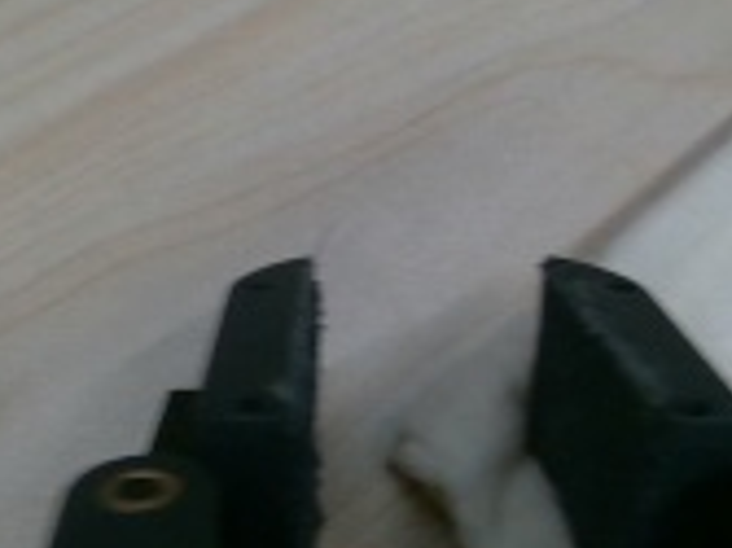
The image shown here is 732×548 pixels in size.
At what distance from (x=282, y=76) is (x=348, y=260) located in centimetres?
3.1

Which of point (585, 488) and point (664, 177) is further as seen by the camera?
point (664, 177)

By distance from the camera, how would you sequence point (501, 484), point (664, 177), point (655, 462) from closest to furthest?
point (655, 462) → point (501, 484) → point (664, 177)

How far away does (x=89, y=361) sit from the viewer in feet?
0.391

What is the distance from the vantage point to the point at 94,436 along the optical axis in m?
0.115

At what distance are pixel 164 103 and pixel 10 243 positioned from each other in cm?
2.9

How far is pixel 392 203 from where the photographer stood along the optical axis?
0.128m

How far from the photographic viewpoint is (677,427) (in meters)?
0.071

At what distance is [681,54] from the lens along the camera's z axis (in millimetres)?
137

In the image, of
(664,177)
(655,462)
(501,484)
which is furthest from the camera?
(664,177)

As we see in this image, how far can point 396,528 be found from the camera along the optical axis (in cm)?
11.0

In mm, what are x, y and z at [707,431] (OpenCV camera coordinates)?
(25, 12, 71)

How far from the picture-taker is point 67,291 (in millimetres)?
123

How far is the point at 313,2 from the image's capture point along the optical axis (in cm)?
14.3

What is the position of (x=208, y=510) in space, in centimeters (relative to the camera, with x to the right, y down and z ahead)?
(-1.1, 1.7, 6.8)

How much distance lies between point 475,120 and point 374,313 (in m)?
0.032

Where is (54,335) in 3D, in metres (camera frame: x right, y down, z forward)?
(-0.040, 0.008, 0.121)

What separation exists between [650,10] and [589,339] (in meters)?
0.076

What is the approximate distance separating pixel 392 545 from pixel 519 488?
17 millimetres

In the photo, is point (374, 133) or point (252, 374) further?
point (374, 133)

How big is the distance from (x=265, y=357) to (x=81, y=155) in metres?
0.063

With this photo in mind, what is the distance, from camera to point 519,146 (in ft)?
0.431

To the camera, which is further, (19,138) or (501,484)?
(19,138)
